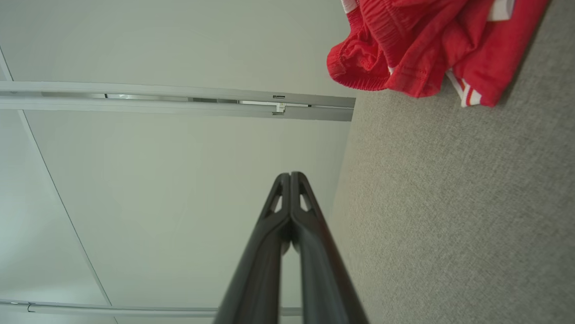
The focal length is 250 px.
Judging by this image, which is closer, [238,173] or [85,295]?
[238,173]

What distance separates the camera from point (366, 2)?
148mm

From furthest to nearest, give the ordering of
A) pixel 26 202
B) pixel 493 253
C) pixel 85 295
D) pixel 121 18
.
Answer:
pixel 85 295 > pixel 26 202 > pixel 121 18 > pixel 493 253

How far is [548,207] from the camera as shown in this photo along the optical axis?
0.119 meters

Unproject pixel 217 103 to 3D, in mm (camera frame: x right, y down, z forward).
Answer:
(-191, -162, 671)

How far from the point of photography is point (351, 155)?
1.220 ft

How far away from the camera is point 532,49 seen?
128 mm

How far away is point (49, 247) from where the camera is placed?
2.716 feet

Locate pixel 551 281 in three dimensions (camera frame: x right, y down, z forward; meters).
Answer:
(0.129, 0.059, 0.116)

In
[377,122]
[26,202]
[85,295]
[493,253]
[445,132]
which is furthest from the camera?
[85,295]

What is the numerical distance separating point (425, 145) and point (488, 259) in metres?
0.093

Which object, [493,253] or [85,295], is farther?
[85,295]

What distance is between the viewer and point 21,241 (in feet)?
2.641

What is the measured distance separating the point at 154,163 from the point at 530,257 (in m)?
0.802

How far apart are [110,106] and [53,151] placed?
24.7 cm

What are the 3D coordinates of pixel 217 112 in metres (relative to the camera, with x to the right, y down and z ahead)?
(-0.194, -0.138, 0.680)

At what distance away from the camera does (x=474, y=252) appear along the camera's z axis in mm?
157

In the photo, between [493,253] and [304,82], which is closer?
[493,253]

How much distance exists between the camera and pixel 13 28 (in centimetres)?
52.6

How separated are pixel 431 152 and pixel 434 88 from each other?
0.171ft

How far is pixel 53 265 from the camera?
2.844 feet

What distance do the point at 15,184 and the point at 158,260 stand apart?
0.507 meters

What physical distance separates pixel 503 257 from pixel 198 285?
1045 mm
